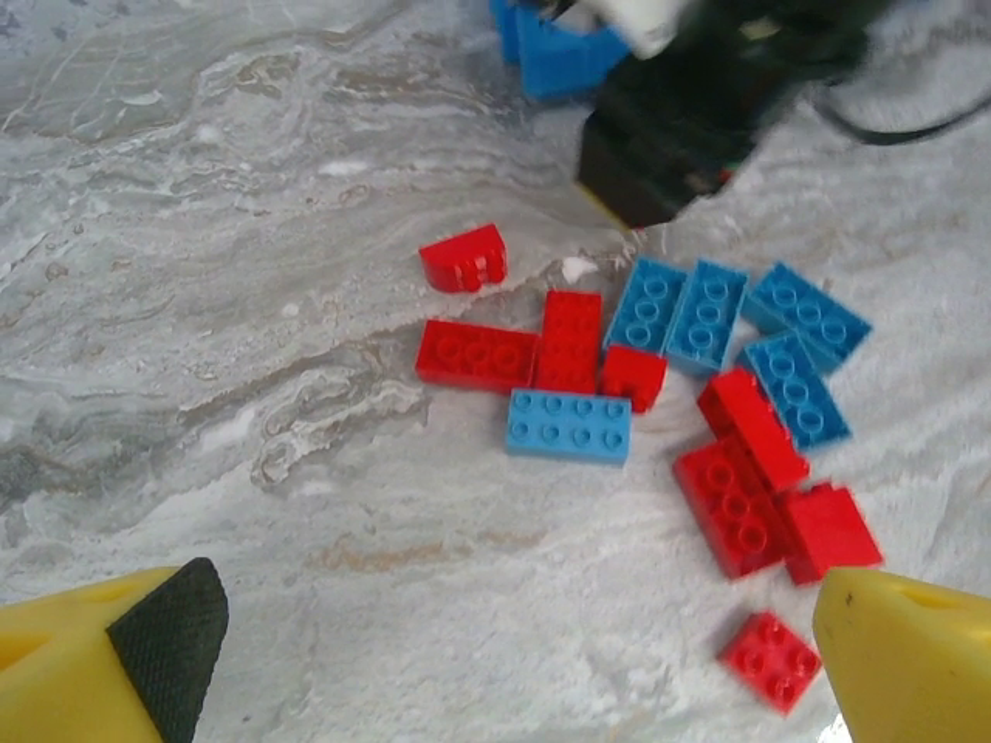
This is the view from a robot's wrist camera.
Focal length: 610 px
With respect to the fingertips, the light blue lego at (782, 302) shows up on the right side of the frame.
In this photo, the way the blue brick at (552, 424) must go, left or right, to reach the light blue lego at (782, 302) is right.
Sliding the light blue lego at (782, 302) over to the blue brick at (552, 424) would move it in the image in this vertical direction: down.
